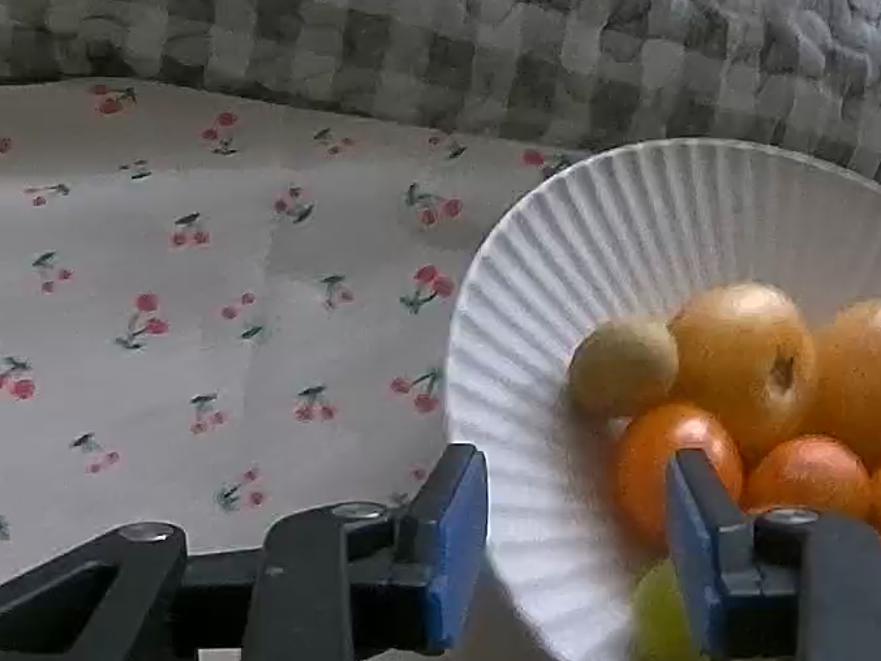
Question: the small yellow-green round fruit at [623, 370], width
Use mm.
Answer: 27

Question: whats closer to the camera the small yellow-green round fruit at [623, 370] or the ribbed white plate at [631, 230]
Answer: small yellow-green round fruit

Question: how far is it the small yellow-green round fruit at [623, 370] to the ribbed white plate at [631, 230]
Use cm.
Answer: 6.2

